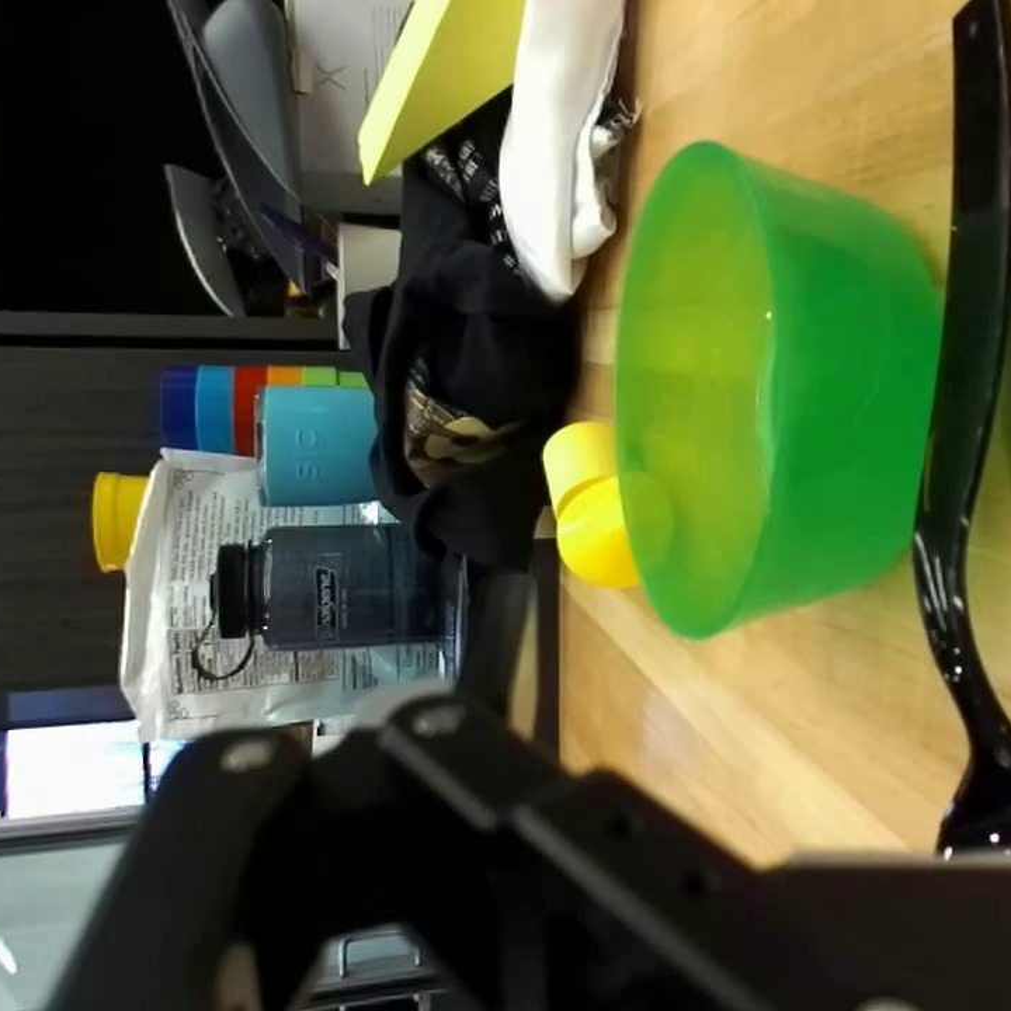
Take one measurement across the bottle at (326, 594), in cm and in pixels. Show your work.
Actual size: about 8.4 cm
Edges: (325, 527), (328, 648)
Apparent size = sqrt((328 - 325)^2 + (648 - 527)^2) = 121 px
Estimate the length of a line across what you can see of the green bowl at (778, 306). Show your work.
Actual size: about 9.7 cm
Edges: (737, 622), (801, 180)
Apparent size = sqrt((801 - 737)^2 + (622 - 180)^2) = 447 px
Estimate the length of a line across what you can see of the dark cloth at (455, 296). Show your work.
Actual size: about 23.3 cm
Edges: (428, 148), (505, 567)
Apparent size = sqrt((505 - 428)^2 + (567 - 148)^2) = 426 px
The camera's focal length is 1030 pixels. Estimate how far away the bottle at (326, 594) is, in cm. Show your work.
Distance from the camera = focal length * actual size / apparent size = 1030 * 8.4 / 121 = 71.5 cm
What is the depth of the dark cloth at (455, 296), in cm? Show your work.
Distance from the camera = focal length * actual size / apparent size = 1030 * 23.3 / 426 = 56.3 cm
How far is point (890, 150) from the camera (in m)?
0.250
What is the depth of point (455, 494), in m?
0.565
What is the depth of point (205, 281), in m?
1.221
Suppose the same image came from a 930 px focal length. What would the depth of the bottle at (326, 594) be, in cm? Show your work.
Distance from the camera = focal length * actual size / apparent size = 930 * 8.4 / 121 = 64.6 cm
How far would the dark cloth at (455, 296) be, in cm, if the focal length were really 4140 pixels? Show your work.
Distance from the camera = focal length * actual size / apparent size = 4140 * 23.3 / 426 = 226.4 cm
